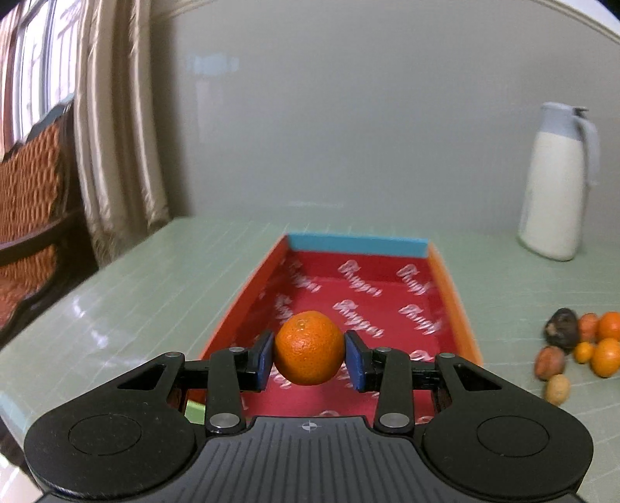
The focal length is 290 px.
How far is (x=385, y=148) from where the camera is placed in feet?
1.609

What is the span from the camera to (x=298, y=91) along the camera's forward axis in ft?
1.569

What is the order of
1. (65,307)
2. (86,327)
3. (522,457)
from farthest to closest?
1. (65,307)
2. (86,327)
3. (522,457)

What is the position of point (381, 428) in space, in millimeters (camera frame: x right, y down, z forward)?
(17, 37, 58)

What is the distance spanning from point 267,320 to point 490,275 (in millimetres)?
294

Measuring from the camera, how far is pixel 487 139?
42.5cm

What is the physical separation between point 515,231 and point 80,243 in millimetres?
1004

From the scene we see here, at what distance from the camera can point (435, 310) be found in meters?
0.258

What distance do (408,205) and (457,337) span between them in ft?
1.272

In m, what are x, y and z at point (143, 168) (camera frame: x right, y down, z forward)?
(-0.374, -0.223, 0.545)

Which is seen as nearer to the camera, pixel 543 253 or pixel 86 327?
pixel 86 327

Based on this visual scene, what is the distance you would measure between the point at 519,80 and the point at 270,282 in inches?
22.34

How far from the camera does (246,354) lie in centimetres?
10.3

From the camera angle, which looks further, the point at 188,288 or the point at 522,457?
the point at 188,288

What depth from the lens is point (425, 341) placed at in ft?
0.788

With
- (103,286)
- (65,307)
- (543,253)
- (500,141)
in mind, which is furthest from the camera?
(500,141)

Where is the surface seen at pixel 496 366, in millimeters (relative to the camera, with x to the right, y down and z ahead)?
(163, 87, 204)

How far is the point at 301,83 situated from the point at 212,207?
34.4 centimetres

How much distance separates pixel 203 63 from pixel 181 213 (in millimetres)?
371

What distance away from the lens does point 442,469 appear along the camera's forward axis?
4.2 centimetres

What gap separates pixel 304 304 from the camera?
0.978ft

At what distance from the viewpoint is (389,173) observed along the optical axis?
51.0cm

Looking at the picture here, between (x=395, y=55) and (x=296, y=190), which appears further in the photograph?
(x=296, y=190)
